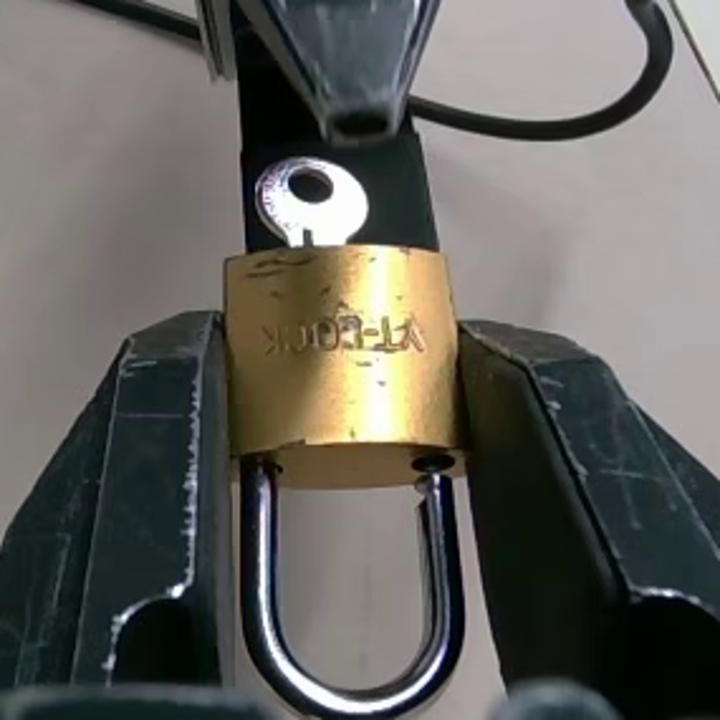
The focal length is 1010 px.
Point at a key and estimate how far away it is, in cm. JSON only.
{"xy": [312, 200], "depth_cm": 12.3}
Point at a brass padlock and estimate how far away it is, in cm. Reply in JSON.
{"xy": [337, 367], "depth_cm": 9.7}
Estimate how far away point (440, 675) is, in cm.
9.0
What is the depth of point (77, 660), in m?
0.06
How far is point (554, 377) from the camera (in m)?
0.08
